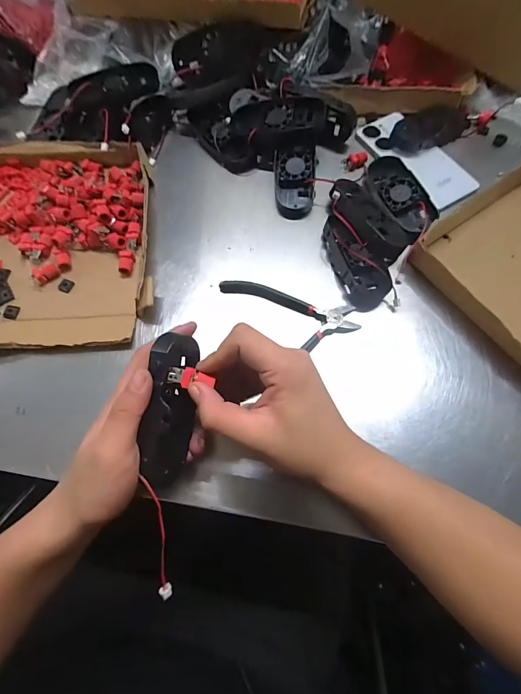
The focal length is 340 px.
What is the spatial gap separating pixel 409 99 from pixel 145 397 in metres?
0.529

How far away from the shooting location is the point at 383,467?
246 millimetres

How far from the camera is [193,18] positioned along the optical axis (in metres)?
0.444

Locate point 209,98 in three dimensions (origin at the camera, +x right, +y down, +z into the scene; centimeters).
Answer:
(-6.9, -33.6, 45.9)

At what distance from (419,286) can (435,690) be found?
100.9 centimetres

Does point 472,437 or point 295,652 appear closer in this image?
point 472,437

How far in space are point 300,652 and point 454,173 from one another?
64.4 cm

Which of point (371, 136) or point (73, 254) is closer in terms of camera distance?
point (73, 254)

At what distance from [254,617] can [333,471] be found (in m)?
0.330

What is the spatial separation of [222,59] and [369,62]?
0.672ft

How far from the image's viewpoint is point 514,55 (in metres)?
0.472

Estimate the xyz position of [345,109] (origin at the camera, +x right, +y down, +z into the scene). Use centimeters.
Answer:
(10.4, -29.1, 41.7)

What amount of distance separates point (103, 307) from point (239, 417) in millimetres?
255

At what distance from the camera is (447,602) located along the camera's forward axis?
237 mm

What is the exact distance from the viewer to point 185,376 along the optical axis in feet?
0.799

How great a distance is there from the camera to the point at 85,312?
38.8 centimetres

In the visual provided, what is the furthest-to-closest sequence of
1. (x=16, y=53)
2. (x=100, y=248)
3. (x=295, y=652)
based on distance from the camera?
(x=16, y=53), (x=295, y=652), (x=100, y=248)

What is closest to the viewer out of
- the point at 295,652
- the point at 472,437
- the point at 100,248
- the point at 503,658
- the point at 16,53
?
the point at 503,658

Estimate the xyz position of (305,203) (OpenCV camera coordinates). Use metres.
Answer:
(0.054, -0.173, 0.412)

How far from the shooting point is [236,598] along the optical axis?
1.410 feet

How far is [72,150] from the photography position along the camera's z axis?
428 mm

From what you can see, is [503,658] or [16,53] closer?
[503,658]

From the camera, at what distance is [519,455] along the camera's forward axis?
0.309 meters
